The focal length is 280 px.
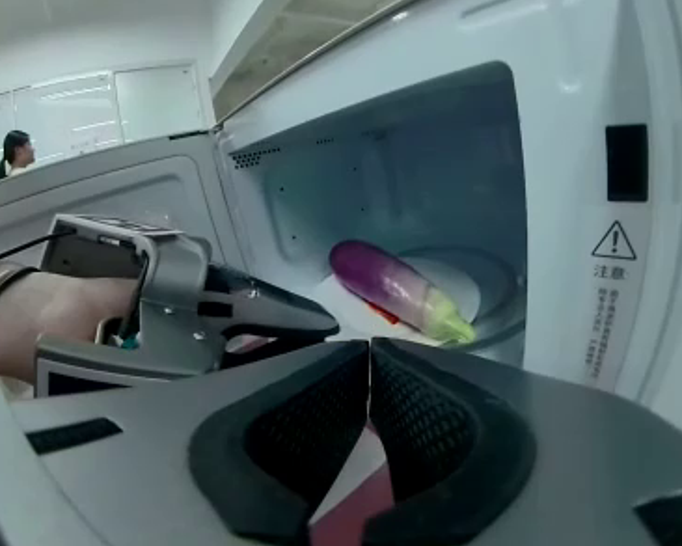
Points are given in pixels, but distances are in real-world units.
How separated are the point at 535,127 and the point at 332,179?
33.5 centimetres

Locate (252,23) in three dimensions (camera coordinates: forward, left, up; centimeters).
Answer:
(166.1, 79.1, 192.6)

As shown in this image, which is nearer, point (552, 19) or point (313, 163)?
point (552, 19)

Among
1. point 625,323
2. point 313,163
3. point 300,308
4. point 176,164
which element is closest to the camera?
point 625,323

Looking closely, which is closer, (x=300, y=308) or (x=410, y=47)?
(x=410, y=47)

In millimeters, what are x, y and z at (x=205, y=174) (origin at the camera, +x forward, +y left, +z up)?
(269, 143, 96)

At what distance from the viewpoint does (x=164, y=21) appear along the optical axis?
7.077 ft

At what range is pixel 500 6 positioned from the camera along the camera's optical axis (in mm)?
52

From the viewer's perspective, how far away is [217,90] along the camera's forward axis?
2.933 metres

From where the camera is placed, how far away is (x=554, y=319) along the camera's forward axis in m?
0.091

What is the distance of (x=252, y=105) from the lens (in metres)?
0.194

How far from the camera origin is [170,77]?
2.472 m

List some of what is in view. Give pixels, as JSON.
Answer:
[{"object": "purple eggplant", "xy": [394, 282]}]

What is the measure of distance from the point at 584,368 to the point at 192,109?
370.0 cm

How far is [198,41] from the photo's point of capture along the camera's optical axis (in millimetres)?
2416

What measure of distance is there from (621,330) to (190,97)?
3.733 m

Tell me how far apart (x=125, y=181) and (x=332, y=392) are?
27.3 centimetres

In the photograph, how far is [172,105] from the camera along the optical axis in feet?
8.561
